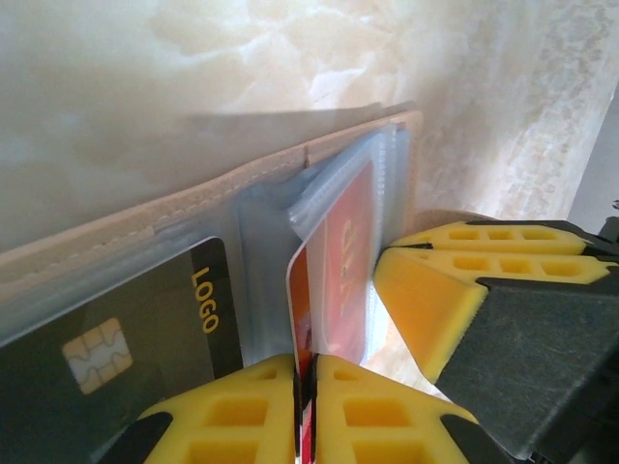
camera depth of point (61, 305) - 6.5 centimeters
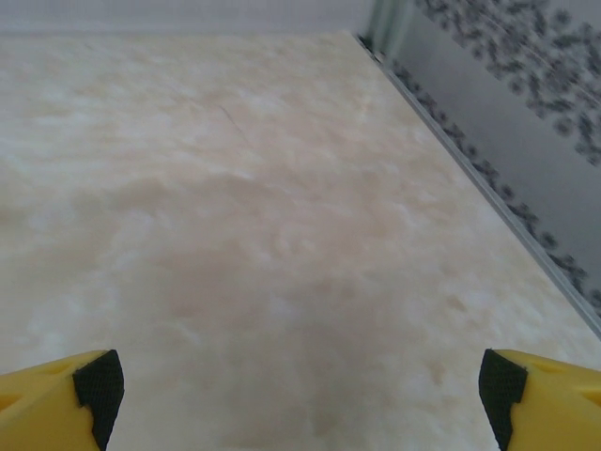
camera depth of point (69, 234) - 21.7 centimeters
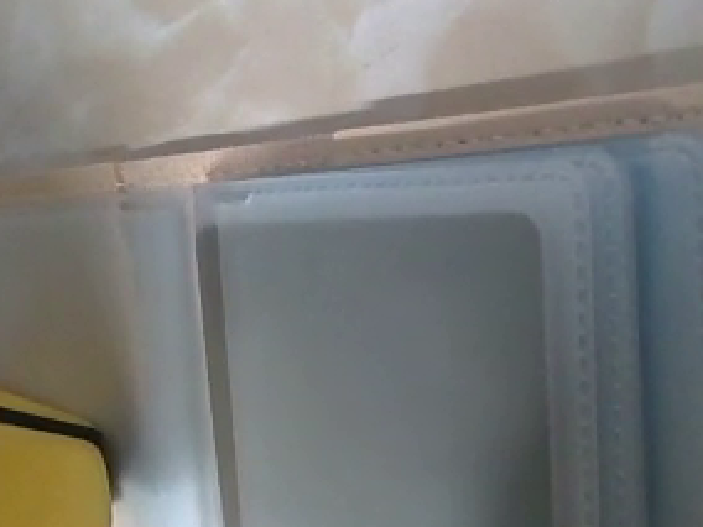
camera depth of point (451, 53) - 11.1 centimeters
